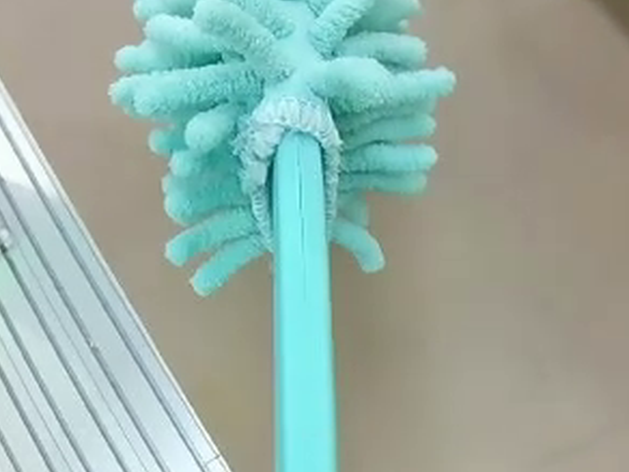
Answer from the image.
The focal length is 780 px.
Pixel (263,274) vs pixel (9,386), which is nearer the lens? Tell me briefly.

Closer: pixel (263,274)

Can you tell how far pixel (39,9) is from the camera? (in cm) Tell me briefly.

Around 61.1 cm.

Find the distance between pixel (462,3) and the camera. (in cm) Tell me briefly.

The depth is 56.6 cm.

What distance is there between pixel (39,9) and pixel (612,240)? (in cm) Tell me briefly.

I'd say 48.2 cm.

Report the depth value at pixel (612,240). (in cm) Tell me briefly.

About 50.0 cm.

